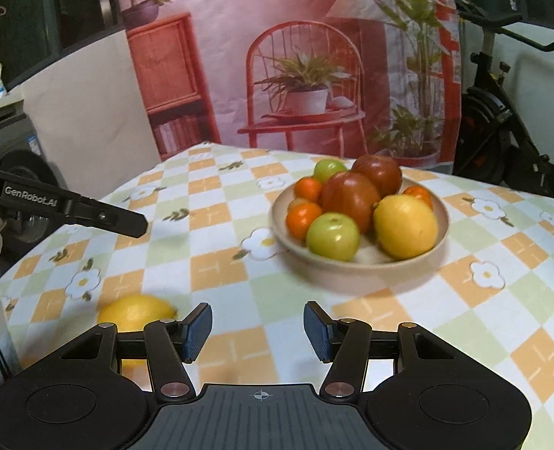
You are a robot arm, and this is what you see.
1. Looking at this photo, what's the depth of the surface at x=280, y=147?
0.949 m.
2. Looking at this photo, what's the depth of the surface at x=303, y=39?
0.755 m.
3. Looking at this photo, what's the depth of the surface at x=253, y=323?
0.212 m.
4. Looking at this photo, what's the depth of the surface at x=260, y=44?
0.742 m.
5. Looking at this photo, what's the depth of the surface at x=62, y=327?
0.216 m.
